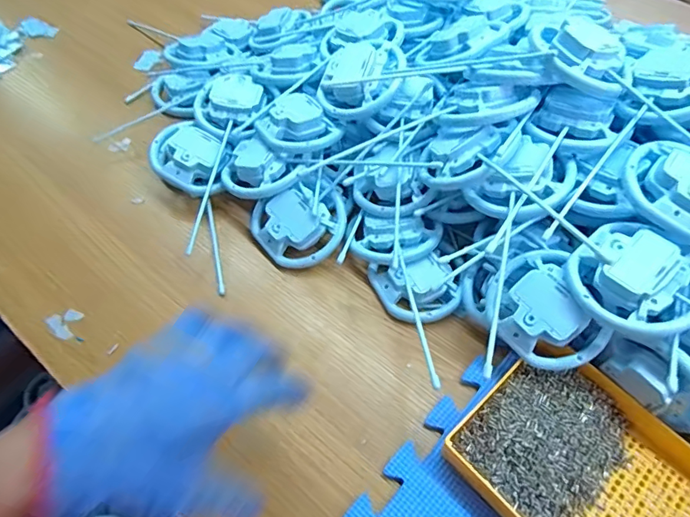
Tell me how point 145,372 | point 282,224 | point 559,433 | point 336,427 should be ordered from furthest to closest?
point 282,224 > point 336,427 > point 559,433 > point 145,372

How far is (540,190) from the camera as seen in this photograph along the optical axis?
1.349ft

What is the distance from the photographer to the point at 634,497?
1.199 feet

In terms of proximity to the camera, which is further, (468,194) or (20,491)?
(468,194)

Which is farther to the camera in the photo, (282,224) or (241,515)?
(282,224)

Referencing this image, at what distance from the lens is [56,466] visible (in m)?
0.222

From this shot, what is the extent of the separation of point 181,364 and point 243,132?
1.056ft

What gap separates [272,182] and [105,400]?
30.1 cm

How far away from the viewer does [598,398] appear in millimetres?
394

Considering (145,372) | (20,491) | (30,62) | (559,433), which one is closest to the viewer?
(20,491)

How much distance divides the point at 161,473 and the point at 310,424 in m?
0.177

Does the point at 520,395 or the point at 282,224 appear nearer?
the point at 520,395

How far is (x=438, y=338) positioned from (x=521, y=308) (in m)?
0.103

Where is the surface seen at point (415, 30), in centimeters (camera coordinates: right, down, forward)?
(9.0, -29.1, 58.1)

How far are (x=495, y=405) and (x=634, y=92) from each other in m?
0.314

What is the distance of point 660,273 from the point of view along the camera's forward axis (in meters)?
0.346

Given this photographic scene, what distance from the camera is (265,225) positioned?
505 millimetres

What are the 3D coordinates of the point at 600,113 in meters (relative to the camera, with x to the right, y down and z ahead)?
(0.238, -0.135, 0.418)

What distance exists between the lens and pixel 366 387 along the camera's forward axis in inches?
17.06

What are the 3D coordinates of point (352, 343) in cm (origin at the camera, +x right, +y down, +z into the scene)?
(0.8, 8.4, 45.8)

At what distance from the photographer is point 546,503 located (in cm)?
34.6

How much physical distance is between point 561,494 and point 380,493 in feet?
0.463

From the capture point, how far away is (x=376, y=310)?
18.80 inches
